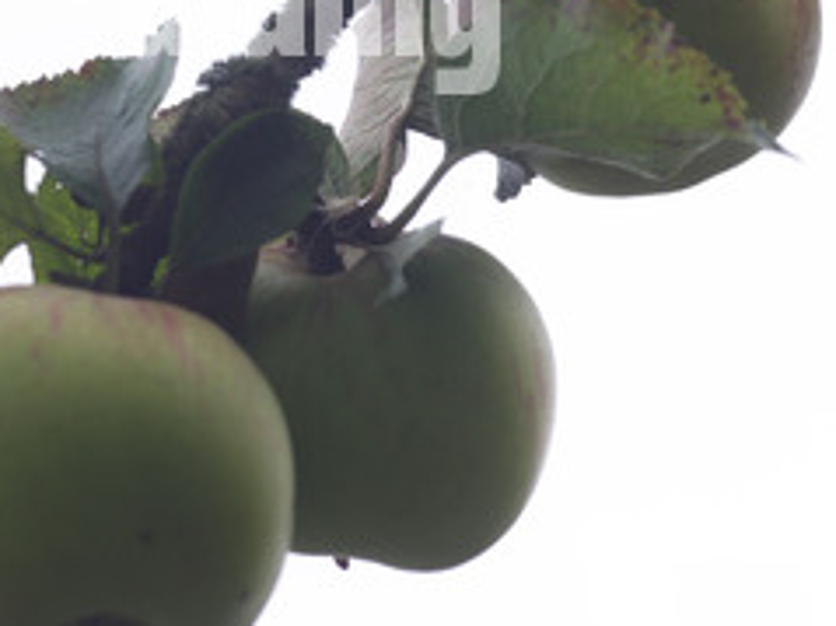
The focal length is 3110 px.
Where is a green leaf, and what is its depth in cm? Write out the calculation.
Location: (596, 89)
Opposite edges: (438, 96), (746, 106)
Size in the image = √((746 - 438)² + (106 - 96)²) = 308 px
True size ≈ 5.8 cm
Depth = focal length · true size / size in the image = 3110 · 5.8 / 308 = 58.6 cm
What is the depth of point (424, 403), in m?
0.604
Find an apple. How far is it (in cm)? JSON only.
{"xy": [68, 498], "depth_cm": 53.3}
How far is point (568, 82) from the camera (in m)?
0.584
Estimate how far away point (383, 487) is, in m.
0.601
